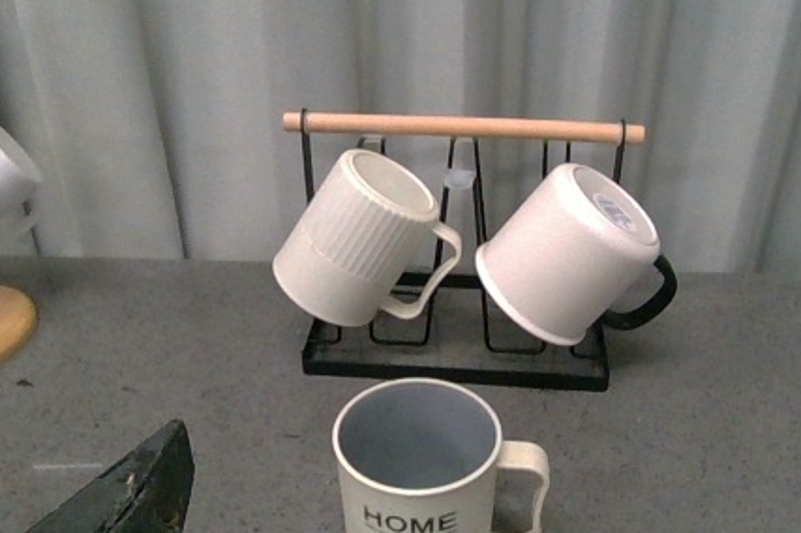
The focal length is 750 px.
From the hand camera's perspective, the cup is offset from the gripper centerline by 7.4 inches down.
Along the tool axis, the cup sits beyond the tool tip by 6.5 inches.
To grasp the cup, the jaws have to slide left.
